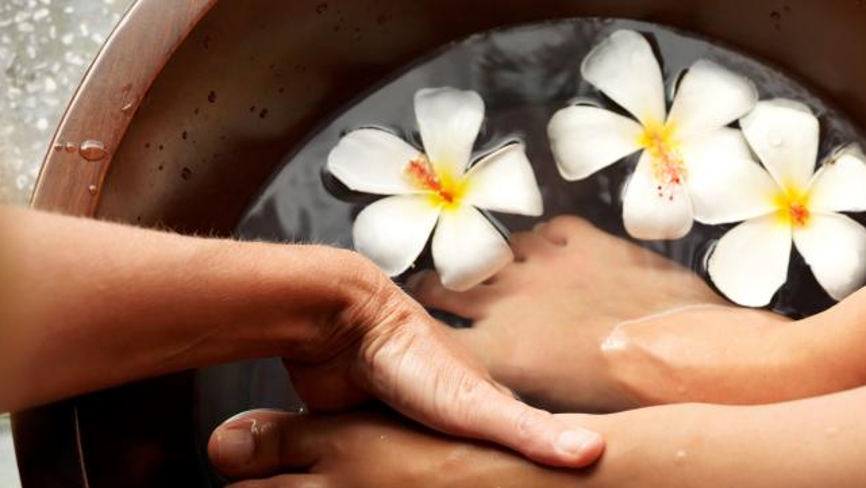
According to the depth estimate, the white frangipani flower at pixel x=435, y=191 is 22.7 inches from the camera.
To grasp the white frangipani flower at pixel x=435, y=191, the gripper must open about 3.3 inches.
